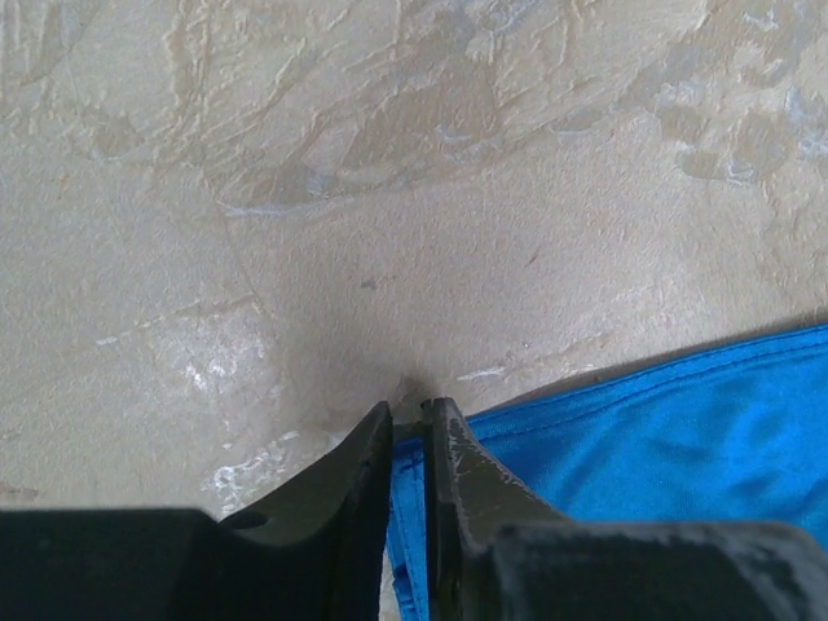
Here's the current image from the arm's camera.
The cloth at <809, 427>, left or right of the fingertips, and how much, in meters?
right: 0.121 meters
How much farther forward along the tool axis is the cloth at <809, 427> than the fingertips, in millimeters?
roughly 9 millimeters
